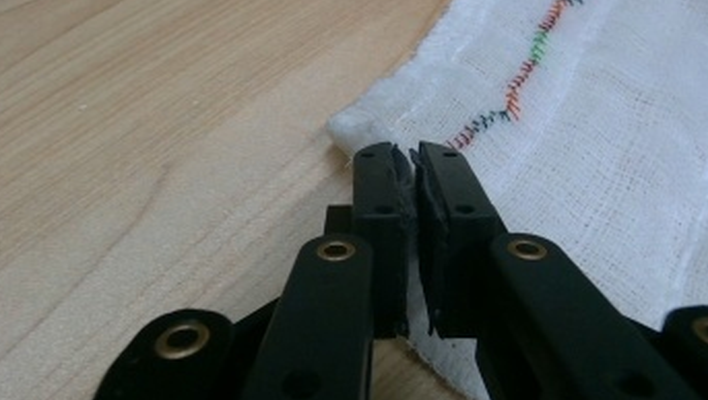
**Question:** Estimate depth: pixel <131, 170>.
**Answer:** 0.112 m

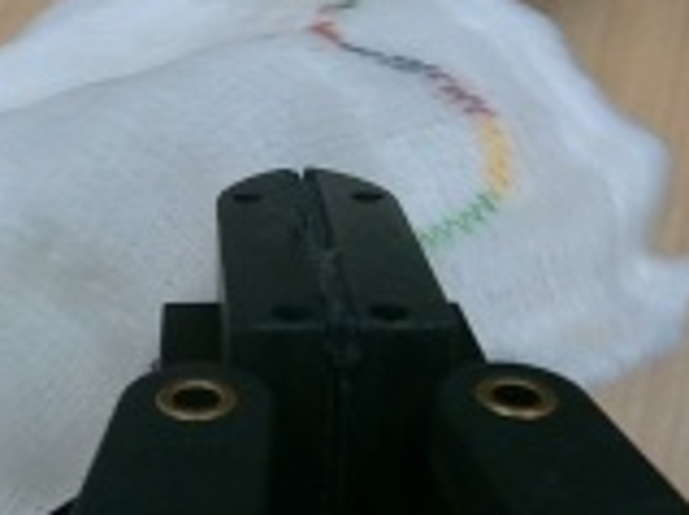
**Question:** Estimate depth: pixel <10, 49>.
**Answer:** 0.178 m

